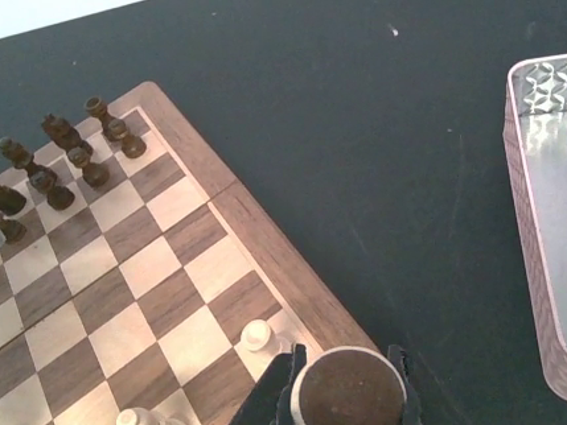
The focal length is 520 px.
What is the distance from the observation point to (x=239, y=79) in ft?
1.35

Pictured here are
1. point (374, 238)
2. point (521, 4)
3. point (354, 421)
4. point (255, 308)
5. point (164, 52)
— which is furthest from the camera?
point (164, 52)

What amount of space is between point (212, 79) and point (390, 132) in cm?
16.3

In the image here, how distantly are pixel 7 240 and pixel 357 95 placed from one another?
0.25 m

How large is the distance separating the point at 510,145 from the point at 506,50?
0.11 m

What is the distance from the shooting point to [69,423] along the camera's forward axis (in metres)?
0.26

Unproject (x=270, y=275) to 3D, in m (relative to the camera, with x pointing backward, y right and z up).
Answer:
(-0.274, -0.006, -0.033)

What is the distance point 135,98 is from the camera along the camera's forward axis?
1.299 ft

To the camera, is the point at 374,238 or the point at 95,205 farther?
the point at 95,205

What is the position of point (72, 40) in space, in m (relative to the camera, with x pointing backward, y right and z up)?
(-0.524, -0.208, 0.170)

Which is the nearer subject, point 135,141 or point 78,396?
point 78,396

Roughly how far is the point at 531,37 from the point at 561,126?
0.09 m

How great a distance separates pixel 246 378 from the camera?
0.25 meters

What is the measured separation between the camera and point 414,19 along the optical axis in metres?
0.39

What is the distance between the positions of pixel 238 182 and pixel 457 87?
16.1 centimetres

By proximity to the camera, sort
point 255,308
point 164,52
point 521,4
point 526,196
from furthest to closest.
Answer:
point 164,52
point 521,4
point 255,308
point 526,196

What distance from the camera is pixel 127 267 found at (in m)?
0.31

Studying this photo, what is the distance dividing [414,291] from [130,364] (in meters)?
0.15

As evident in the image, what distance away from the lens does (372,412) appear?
0.215 ft

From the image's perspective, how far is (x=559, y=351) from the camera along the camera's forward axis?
0.637ft

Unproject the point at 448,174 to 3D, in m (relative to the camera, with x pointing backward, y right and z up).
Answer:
(-0.304, 0.099, 0.023)

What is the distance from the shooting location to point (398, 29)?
0.39 meters

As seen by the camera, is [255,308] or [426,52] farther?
[426,52]
